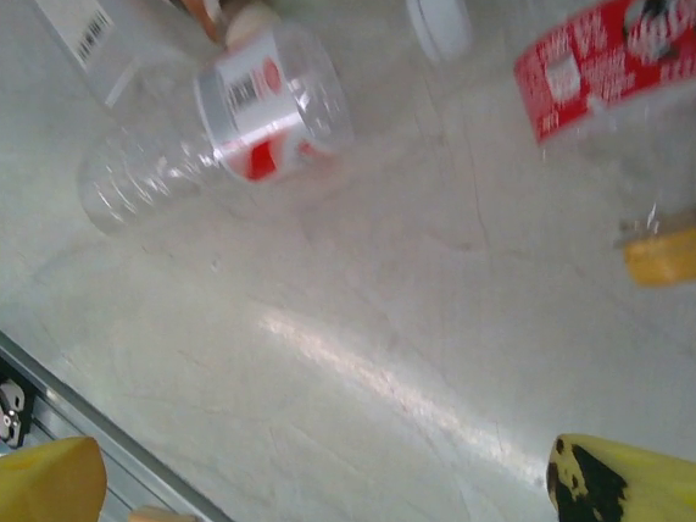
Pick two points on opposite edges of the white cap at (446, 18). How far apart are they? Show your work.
True span ≈ 2.1 cm
Opposite edges: (415, 29), (467, 12)
Span in the image = √((467 - 415)² + (29 - 12)²) = 55 px
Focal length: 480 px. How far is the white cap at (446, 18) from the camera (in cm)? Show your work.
Depth = focal length × true span / span in the image = 480 × 2.1 / 55 = 18.3 cm
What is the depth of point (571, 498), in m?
0.086
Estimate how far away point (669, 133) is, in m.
0.191
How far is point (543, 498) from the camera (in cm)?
23.2
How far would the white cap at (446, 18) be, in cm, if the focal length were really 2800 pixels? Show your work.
Depth = focal length × true span / span in the image = 2800 × 2.1 / 55 = 106.9 cm
